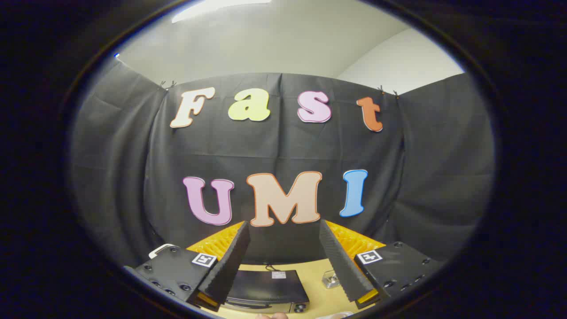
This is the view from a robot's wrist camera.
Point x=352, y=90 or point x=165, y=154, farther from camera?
point x=352, y=90
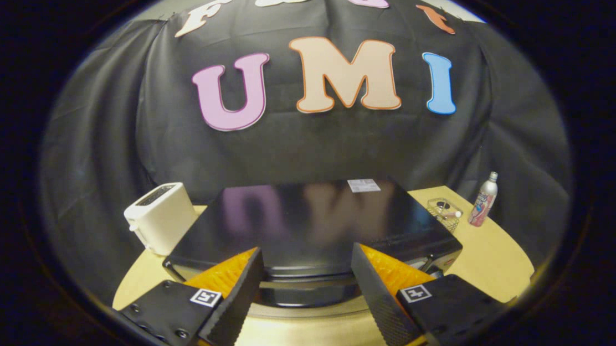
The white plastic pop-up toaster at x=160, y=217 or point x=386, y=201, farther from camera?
the white plastic pop-up toaster at x=160, y=217
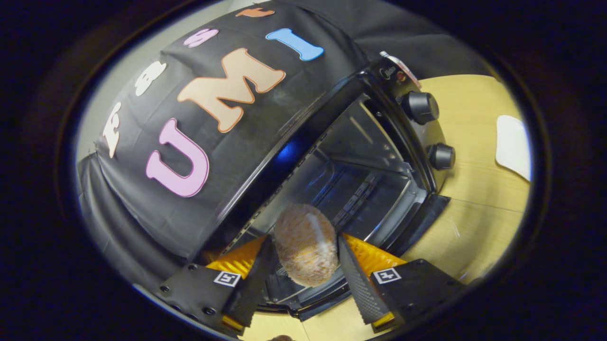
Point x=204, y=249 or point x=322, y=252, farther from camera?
point x=322, y=252
